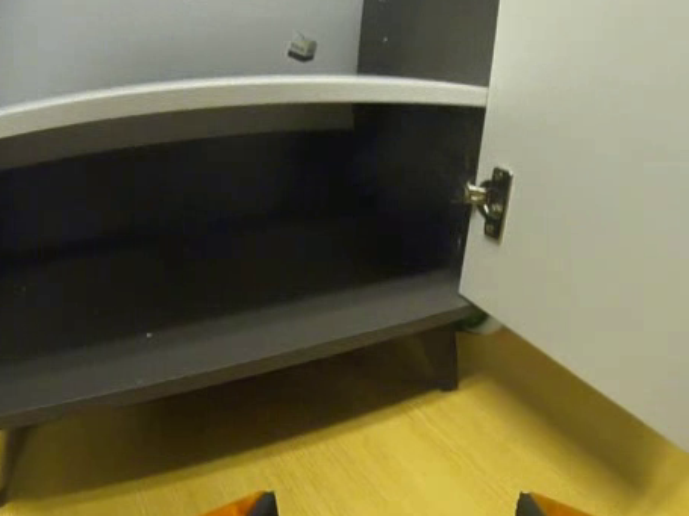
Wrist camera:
Pixel column 574, row 280 and the cabinet near column 159, row 146: which of them is farther from the lens?
Answer:
the cabinet near column 159, row 146
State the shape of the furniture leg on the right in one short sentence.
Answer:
It is a short leg that tapers toward the bottom.
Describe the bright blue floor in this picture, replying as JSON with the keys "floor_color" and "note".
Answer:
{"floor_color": "yellowish tan", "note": "The floor is not bright blue; it is a yellowish tan surface that looks like wood."}
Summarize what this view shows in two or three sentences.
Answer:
A low cabinet with a dark interior stands on short legs, with its pale door swung open on the right. The lower compartment looks empty, and a small grey object is visible above the pale-edged shelf. Two orange-and-black tips, likely the gripper's, poke in at the bottom edge.
